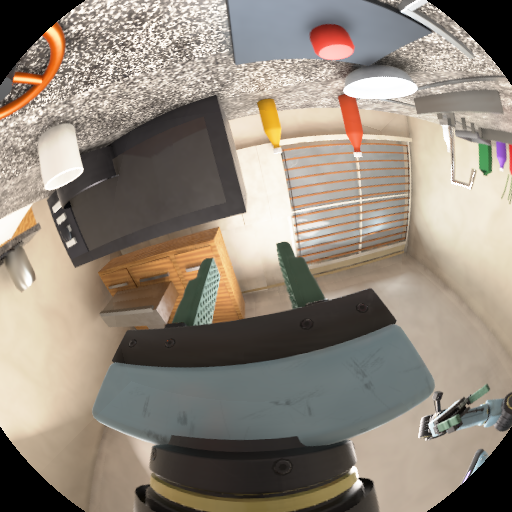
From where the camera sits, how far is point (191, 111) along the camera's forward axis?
1.069ft

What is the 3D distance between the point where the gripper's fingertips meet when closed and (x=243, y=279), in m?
2.220

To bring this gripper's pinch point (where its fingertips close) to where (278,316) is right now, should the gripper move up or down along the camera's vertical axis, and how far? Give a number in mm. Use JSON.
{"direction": "down", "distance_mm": 18}

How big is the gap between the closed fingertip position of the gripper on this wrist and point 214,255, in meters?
1.424

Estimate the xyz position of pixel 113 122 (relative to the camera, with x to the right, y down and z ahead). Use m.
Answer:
(-0.306, -0.287, 0.239)

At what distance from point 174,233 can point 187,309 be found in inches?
83.10

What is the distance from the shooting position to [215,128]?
35.3 cm

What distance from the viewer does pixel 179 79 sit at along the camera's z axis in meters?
0.199

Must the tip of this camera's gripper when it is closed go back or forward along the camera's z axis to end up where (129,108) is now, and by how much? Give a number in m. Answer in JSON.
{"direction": "forward", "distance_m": 0.069}

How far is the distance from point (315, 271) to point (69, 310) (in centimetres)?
293.8

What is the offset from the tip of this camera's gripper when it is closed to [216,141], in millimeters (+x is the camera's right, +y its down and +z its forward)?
(-84, -270, 216)

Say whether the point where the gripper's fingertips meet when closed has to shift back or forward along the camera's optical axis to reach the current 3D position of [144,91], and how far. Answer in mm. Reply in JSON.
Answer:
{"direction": "forward", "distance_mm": 37}

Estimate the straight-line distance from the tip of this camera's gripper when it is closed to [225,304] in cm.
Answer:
171.0

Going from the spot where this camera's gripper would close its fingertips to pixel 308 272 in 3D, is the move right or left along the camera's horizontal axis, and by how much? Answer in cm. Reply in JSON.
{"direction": "right", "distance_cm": 3.7}

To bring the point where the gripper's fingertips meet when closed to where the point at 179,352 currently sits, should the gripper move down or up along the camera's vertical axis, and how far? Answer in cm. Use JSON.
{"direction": "down", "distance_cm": 3.0}

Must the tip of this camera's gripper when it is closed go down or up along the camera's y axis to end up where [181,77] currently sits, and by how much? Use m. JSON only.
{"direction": "up", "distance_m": 0.312}

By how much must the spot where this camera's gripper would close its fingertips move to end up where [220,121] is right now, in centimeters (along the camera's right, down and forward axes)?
(-7.5, -31.5, 19.3)

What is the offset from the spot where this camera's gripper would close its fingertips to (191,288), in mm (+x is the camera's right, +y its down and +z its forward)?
(-34, 17, -39)

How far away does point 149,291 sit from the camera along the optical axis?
1.522m

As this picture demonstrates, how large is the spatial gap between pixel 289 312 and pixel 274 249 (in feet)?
7.246
